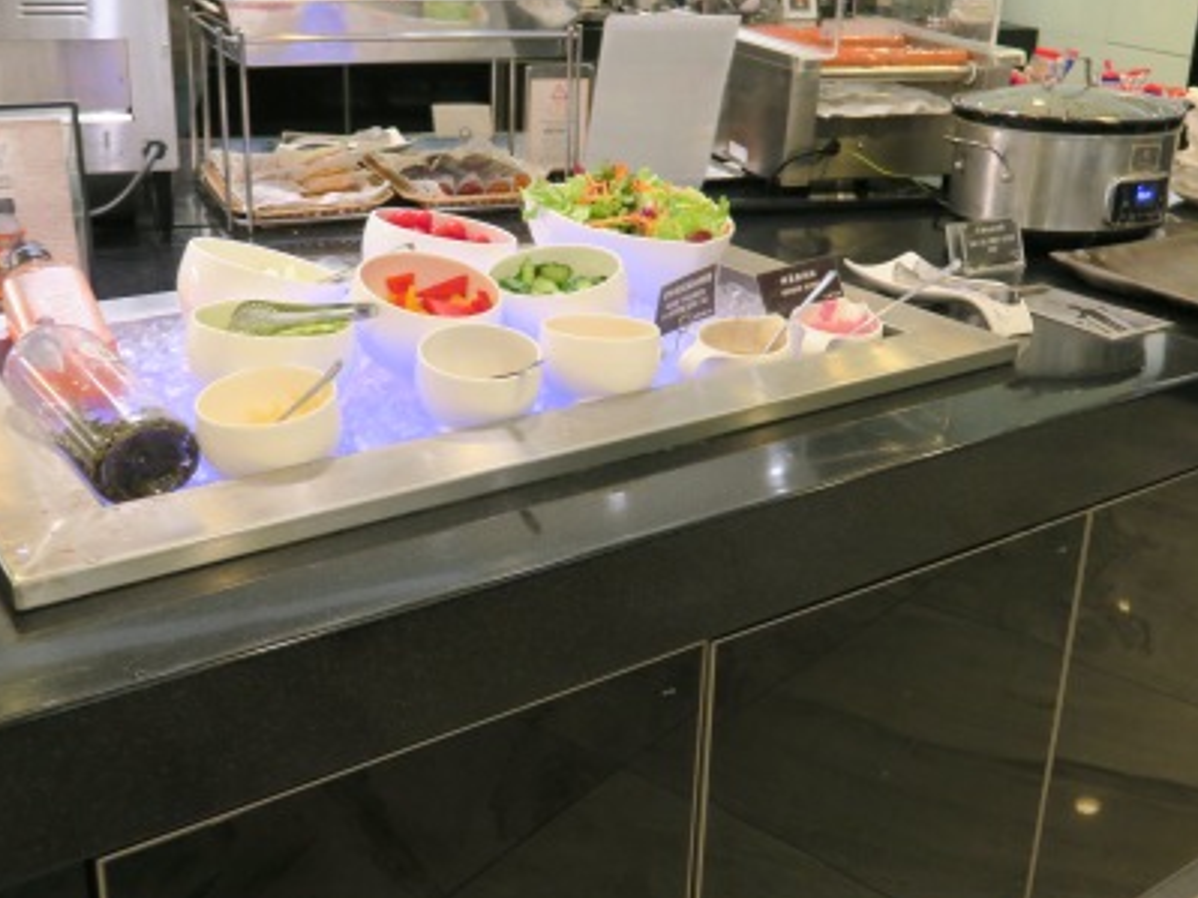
camera-to-bowl of green salad @ (632, 223) distance (m) = 2.22
range to the pot lid @ (1073, 109) (m) = 2.54
viewer distance to the soup pot (m) = 2.53
depth at point (803, 554) (m) = 1.87
range to point (830, 593) (m) = 1.93
point (938, 485) distance from lens (m) = 1.97
